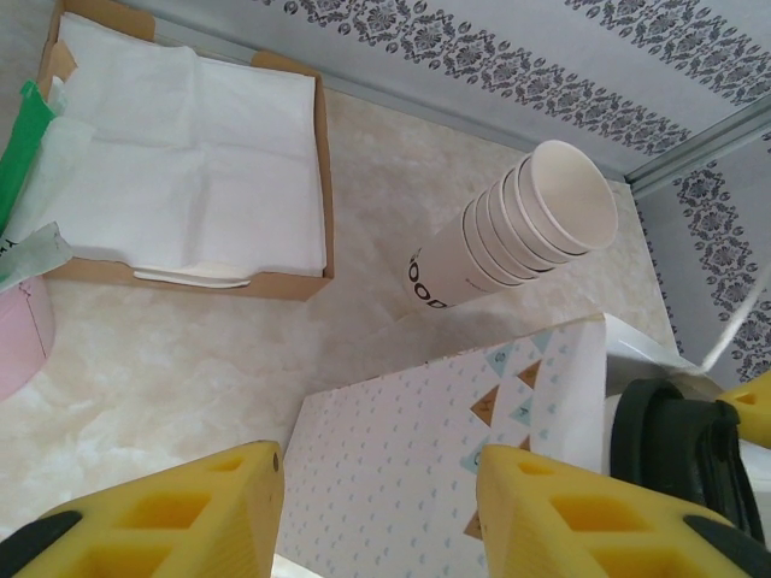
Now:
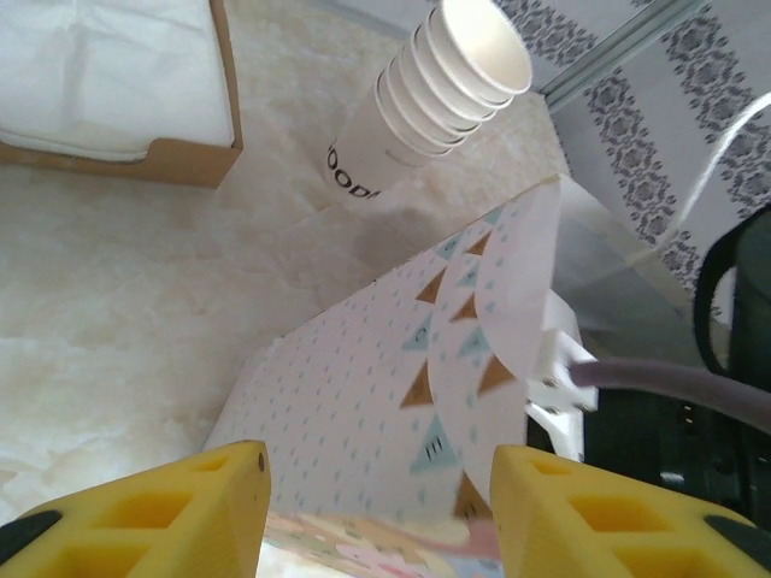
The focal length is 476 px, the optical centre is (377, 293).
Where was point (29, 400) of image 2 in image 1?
hidden
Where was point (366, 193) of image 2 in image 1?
[443, 306]
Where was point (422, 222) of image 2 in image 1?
[495, 327]
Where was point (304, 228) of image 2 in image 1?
[381, 337]
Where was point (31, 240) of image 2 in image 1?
[147, 356]
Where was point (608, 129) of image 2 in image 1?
[699, 222]
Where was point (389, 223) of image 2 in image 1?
[463, 329]
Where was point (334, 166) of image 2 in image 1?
[414, 279]
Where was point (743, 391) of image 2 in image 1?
on the gripper
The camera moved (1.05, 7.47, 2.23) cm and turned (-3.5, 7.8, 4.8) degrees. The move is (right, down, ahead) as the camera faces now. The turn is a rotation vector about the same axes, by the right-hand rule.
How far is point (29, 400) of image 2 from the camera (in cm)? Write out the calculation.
Match in image 1: hidden, so can't triangulate
Estimated depth ≈ 27.0 cm
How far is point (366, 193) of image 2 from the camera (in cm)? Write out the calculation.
Match in image 1: (443, 306)
Lens distortion: small
Without the rotation = (443, 306) rotated by (3.5, -7.8, -4.8) degrees = (377, 274)
Parallax in y = 274 - 193 = 81 px
Pixels from centre = 274 - 293 = -19 px
Depth = (focal length × move down - pixels from centre × move ahead) / parallax = (476 × 7.47 - (-19) × 2.23) / 81 = (3555.72 - (-42.37)) / 81 = 3598.09 / 81 = 44.4 cm
